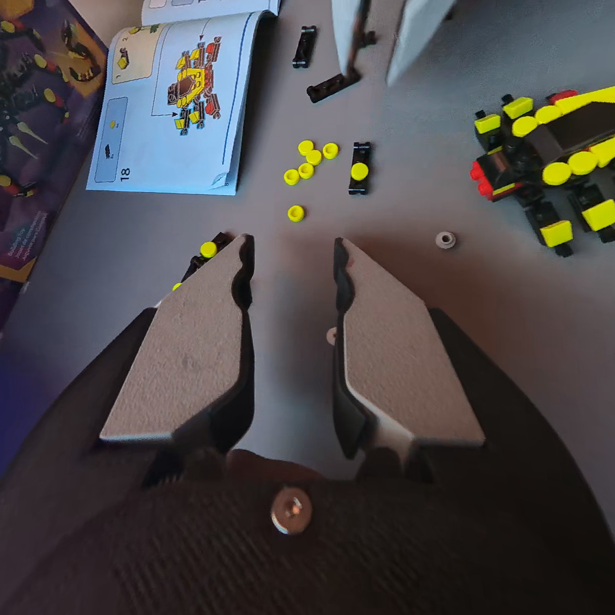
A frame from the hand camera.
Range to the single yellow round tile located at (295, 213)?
The single yellow round tile located at (295, 213) sits about 17.0 cm away.

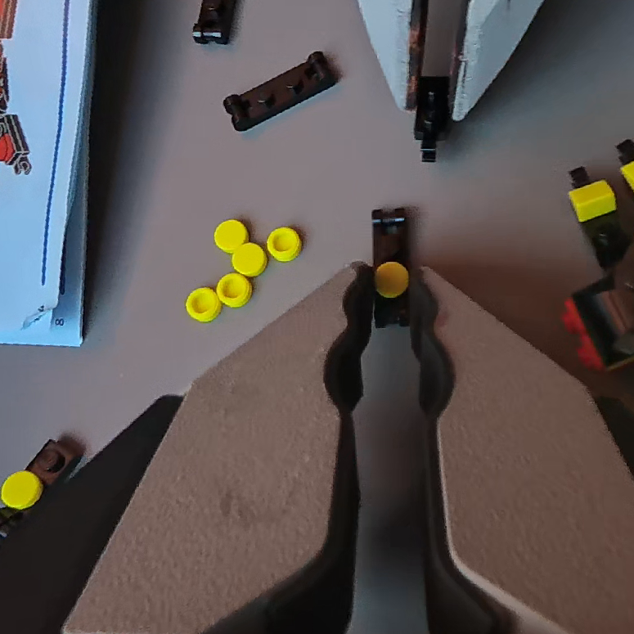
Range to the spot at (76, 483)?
The spot at (76, 483) sits about 8.5 cm away.

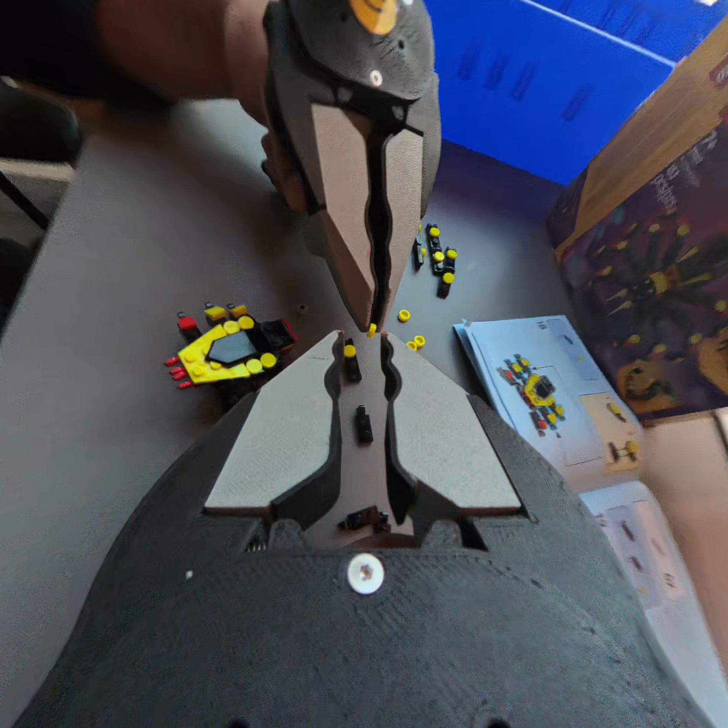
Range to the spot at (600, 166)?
The spot at (600, 166) sits about 23.3 cm away.

